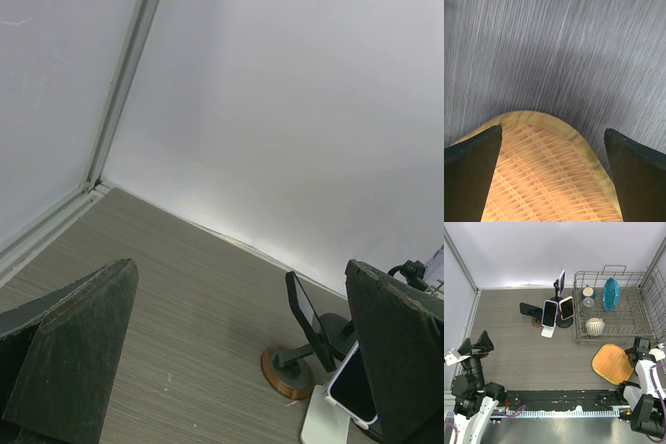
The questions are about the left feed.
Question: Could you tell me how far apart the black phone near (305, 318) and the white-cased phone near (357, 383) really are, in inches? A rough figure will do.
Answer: 5 in

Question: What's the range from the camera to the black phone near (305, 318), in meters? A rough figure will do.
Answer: 0.45 m

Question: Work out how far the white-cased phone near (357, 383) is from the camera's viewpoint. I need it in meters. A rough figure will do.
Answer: 0.47 m

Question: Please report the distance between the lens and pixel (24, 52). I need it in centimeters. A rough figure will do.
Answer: 42 cm

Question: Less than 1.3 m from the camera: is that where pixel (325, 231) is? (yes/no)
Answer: yes

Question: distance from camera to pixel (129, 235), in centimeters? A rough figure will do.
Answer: 66 cm

